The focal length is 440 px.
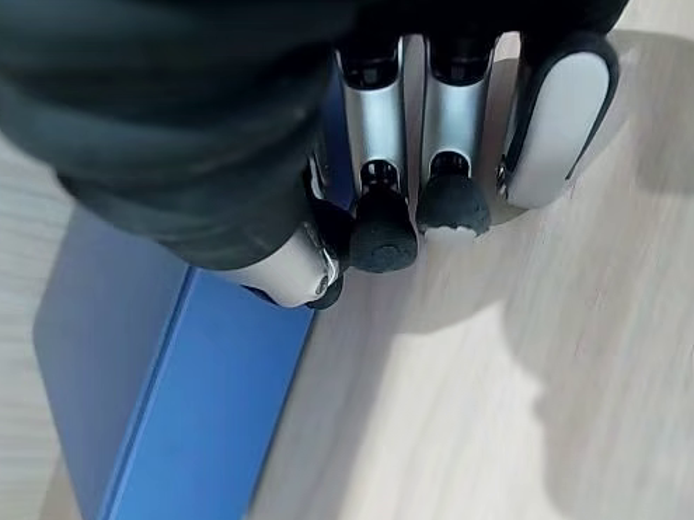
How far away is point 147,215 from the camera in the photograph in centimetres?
6.3

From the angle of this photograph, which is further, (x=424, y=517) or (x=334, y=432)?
(x=334, y=432)

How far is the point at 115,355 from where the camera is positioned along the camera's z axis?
0.570 feet

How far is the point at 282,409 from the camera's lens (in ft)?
0.64

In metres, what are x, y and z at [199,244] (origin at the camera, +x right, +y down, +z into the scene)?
(-0.025, -0.003, 0.077)

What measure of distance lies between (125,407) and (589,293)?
0.503ft

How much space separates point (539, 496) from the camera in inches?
4.70

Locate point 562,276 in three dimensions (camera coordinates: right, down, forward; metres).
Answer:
(0.064, 0.005, 0.130)

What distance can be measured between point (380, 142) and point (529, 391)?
0.08 meters

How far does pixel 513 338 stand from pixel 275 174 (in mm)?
100

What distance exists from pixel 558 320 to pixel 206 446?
0.13 m

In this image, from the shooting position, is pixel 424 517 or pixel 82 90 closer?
pixel 82 90

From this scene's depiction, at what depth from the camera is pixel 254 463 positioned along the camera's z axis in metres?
0.18

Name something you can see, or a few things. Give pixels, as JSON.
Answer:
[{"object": "pale wood shelf", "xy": [607, 372]}, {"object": "blue folder", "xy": [174, 398]}]

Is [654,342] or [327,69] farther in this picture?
[654,342]

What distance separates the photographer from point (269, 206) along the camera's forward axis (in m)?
0.08

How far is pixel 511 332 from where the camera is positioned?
0.449ft

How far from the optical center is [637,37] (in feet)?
0.44
